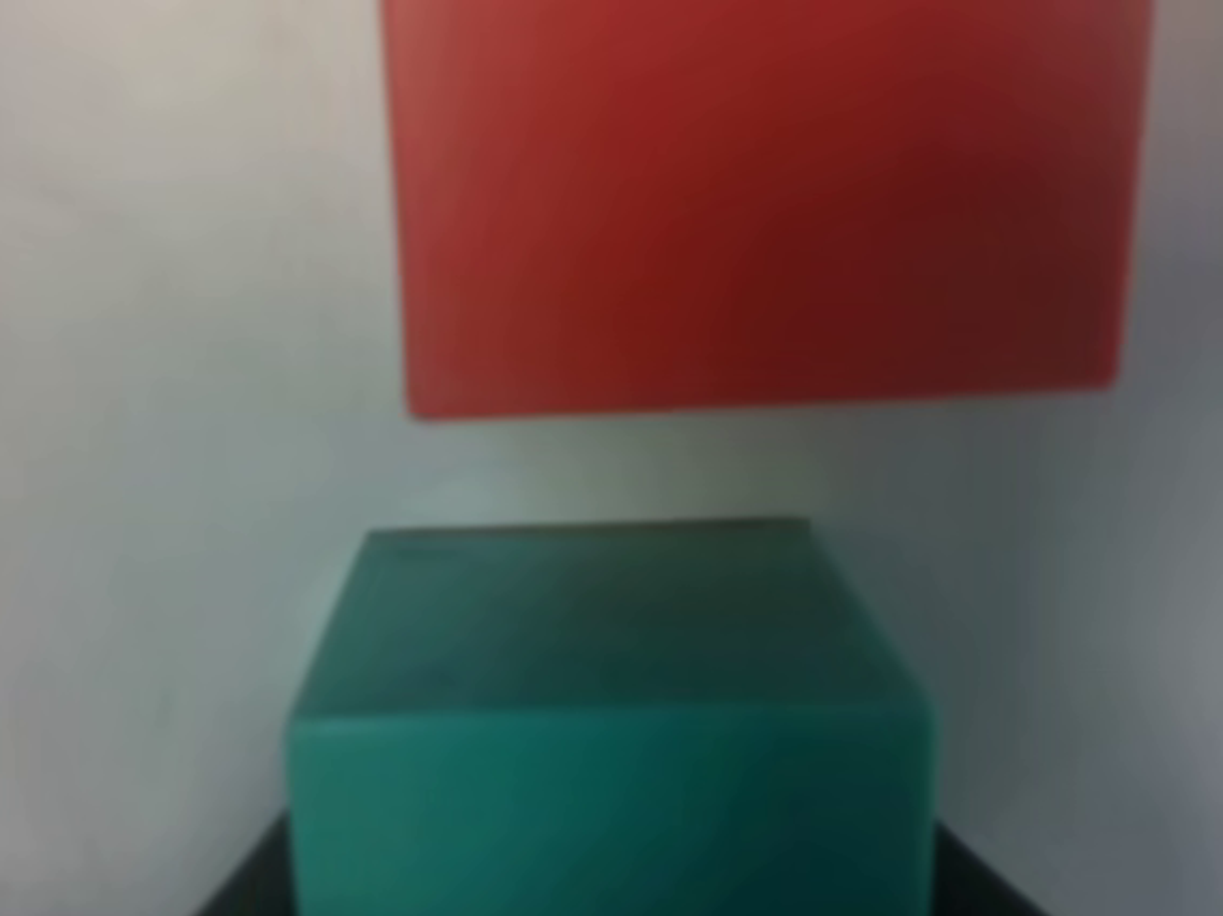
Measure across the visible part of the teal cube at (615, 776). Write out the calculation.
True size ≈ 4.3 cm
Endpoints: (289, 776), (931, 776)
Size in pixels = 931 - 289 = 642 px
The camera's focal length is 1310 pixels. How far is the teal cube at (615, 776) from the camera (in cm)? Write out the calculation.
Distance from the camera = focal length * true size / size in pixels = 1310 * 4.3 / 642 = 8.8 cm
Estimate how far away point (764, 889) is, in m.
0.089
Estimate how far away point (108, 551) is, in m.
0.112
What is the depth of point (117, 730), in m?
0.116
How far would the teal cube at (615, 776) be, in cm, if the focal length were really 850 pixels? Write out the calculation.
Distance from the camera = focal length * true size / size in pixels = 850 * 4.3 / 642 = 5.7 cm
